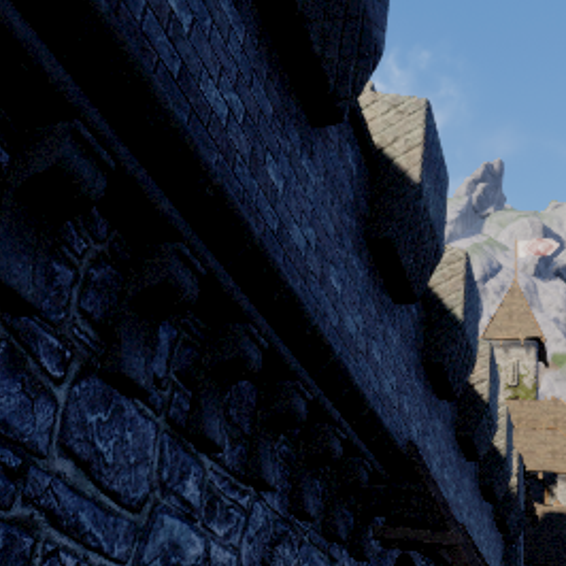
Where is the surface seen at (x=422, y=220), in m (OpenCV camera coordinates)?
(1.42, -0.62, 7.59)

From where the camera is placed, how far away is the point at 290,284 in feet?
16.6

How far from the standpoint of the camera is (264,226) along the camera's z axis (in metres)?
4.84

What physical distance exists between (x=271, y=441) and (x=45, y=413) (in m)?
2.63

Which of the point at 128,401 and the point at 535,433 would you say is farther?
the point at 535,433

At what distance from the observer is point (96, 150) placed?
3.19m

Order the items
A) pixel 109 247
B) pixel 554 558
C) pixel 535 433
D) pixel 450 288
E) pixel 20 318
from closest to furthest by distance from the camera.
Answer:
pixel 20 318
pixel 109 247
pixel 450 288
pixel 554 558
pixel 535 433

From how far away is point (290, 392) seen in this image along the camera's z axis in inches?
213

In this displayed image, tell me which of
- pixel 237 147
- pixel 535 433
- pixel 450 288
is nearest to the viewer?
pixel 237 147

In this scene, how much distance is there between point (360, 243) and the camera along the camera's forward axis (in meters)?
7.06

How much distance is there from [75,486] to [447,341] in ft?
23.1

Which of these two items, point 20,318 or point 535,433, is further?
point 535,433

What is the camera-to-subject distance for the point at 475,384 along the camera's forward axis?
40.3ft

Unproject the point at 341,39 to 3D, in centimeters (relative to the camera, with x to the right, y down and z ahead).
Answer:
(39, -179, 545)

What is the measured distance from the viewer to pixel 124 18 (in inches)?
134

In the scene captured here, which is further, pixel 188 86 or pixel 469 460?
pixel 469 460

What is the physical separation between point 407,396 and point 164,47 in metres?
6.03

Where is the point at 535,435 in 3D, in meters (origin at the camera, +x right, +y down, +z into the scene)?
(14.29, 9.02, 40.95)

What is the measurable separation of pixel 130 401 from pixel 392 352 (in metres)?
4.73

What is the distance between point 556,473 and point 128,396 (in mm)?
38643

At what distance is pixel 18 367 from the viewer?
3.03 meters

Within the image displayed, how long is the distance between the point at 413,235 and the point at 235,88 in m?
3.50

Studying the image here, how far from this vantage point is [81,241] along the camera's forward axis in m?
3.56
